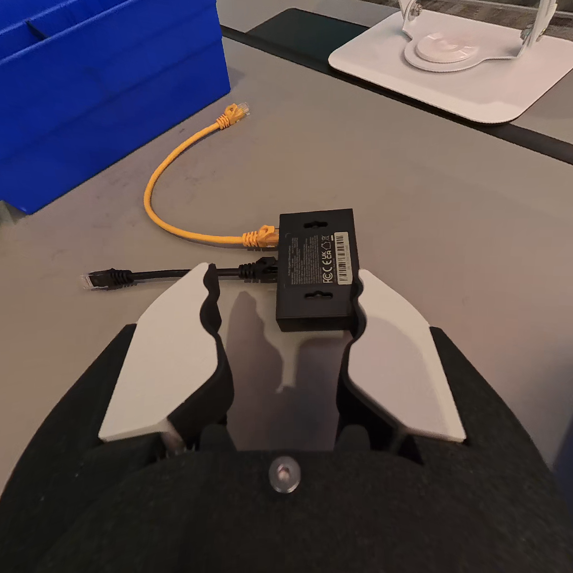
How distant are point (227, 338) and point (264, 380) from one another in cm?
3.9

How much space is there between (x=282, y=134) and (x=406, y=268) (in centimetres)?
19.3

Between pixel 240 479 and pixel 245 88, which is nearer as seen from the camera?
pixel 240 479

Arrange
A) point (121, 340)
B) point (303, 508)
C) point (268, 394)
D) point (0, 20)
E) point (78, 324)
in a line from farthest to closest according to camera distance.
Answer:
point (0, 20), point (78, 324), point (268, 394), point (121, 340), point (303, 508)

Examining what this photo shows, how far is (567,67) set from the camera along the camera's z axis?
0.263 metres

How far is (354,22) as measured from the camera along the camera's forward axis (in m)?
0.374

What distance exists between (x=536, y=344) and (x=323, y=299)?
0.125m

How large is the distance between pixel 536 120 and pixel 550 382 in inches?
9.28

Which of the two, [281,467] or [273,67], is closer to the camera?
[281,467]

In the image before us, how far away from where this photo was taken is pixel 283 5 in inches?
17.15

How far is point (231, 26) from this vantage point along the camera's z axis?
16.67 inches

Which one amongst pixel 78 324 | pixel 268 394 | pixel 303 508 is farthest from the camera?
pixel 78 324

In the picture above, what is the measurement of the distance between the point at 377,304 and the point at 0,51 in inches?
20.01

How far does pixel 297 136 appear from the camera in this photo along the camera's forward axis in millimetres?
275

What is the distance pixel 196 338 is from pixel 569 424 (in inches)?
7.42

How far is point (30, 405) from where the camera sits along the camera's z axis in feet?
0.583

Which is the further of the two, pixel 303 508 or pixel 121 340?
pixel 121 340

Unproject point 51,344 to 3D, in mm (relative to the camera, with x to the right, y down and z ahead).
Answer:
(-175, 43, 198)

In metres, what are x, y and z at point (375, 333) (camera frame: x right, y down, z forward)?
(0.029, 0.015, 0.086)

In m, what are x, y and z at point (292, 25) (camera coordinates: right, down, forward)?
(0.008, -0.384, 0.397)

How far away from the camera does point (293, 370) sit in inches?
6.56

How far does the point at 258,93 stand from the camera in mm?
322

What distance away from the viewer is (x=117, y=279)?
20.3 cm
